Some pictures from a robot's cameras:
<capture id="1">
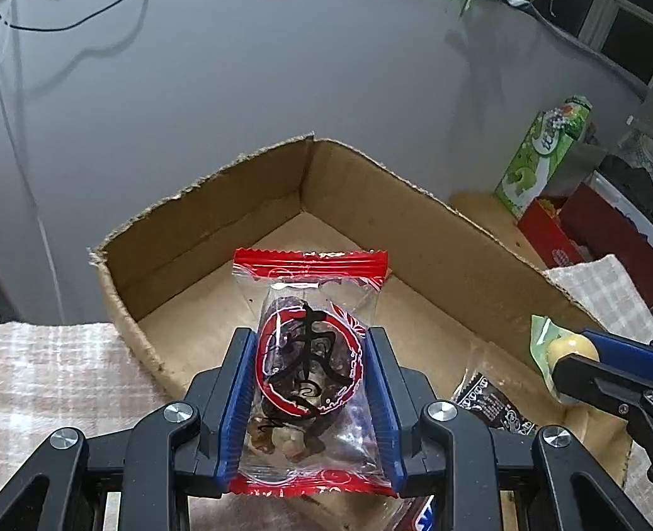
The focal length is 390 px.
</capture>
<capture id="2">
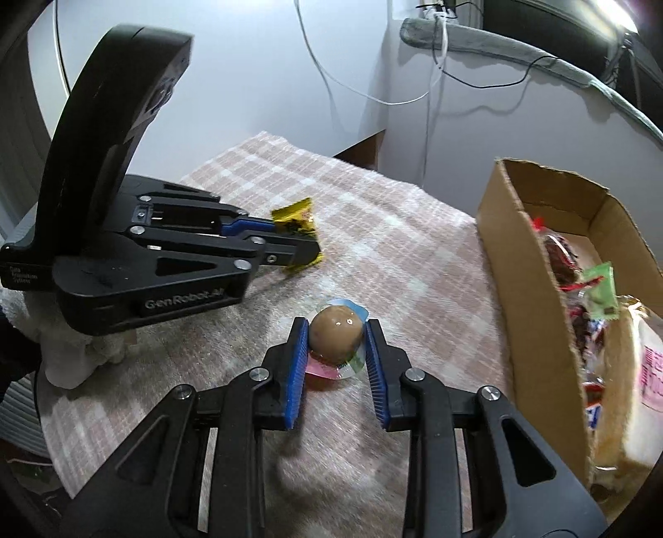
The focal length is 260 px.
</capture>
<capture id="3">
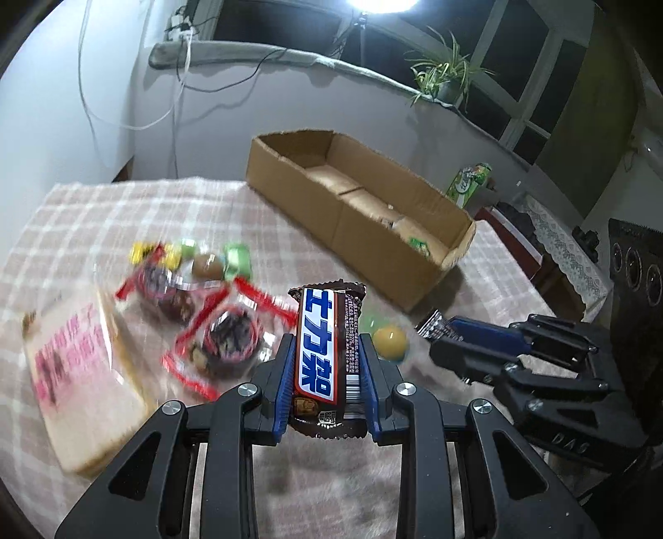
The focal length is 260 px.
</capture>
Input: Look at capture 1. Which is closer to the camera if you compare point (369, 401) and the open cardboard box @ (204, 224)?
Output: point (369, 401)
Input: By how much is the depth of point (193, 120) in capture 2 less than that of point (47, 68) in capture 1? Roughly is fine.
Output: 101 millimeters
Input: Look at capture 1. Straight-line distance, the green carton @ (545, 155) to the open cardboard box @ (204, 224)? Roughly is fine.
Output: 789 millimeters
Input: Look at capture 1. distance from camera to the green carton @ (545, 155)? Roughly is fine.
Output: 729 millimeters
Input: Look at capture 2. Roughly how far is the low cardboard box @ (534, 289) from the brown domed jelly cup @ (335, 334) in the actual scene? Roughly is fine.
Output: 103 millimeters
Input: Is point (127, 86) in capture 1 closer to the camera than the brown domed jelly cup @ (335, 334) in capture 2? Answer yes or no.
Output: no
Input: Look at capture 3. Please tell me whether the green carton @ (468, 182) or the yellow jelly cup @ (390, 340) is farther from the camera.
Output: the green carton
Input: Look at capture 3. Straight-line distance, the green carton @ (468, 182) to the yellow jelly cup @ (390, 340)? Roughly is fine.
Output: 880 millimeters
